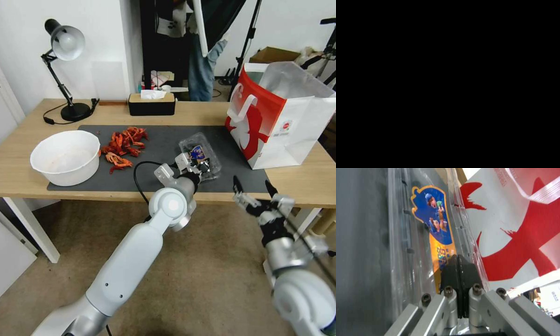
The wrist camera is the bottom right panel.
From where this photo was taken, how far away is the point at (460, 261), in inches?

5.3 in

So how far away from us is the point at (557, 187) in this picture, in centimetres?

18.3 cm

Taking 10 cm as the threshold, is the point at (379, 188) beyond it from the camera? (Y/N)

Y

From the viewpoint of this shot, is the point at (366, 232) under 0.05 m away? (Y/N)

N

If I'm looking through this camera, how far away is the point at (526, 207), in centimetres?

24.1 cm

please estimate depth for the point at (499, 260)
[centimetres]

26.7 cm

